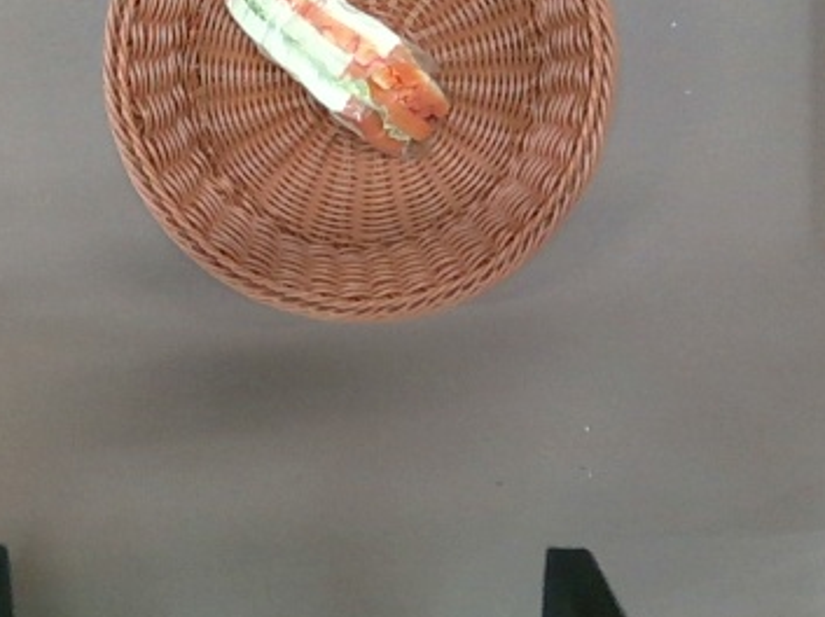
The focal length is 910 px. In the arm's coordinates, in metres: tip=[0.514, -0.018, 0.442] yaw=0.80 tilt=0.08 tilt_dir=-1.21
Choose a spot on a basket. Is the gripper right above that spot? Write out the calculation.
Basket: at (185, 155)
Where the gripper would land: (352, 192)
Gap right in the image ≈ -0.103 m
Gap up in the image ≈ 0.027 m
Image right, in the arm's axes = (cos(yaw), sin(yaw)) = (cos(0.80), sin(0.80)) = (0.697, 0.717)
Image up, in the arm's axes = (-sin(yaw), cos(yaw)) = (-0.717, 0.697)
Move = gap right × image right + gap up × image up = -0.103 × (0.697, 0.717) + 0.027 × (-0.717, 0.697) = (-0.091, -0.055) m
Goal = tip + move = (0.514, -0.018) + (-0.091, -0.055) = (0.423, -0.073) m
Distance to move = √((-0.091)² + (-0.055)²) = 0.106 m
Lined up (within 0.02 m)? 0.106 ≥ 0.02, so no
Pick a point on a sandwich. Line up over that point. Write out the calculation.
Sandwich: at (335, 64)
Where the gripper would land: (352, 192)
Gap right in the image ≈ -0.004 m
Gap up in the image ≈ 0.083 m
Image right, in the arm's axes = (cos(yaw), sin(yaw)) = (cos(0.80), sin(0.80)) = (0.697, 0.717)
Image up, in the arm's axes = (-sin(yaw), cos(yaw)) = (-0.717, 0.697)
Move = gap right × image right + gap up × image up = -0.004 × (0.697, 0.717) + 0.083 × (-0.717, 0.697) = (-0.062, 0.055) m
Goal = tip + move = (0.514, -0.018) + (-0.062, 0.055) = (0.452, 0.037) m
Distance to move = √((-0.062)² + 0.055²) = 0.083 m
Lined up before moving (within 0.02 m)? 0.083 ≥ 0.02, so no
